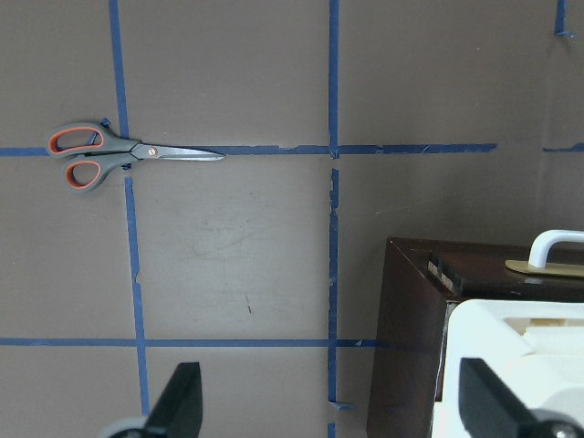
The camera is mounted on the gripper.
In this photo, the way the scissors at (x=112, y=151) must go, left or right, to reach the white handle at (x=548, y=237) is right.
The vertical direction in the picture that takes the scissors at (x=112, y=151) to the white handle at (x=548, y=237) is down.
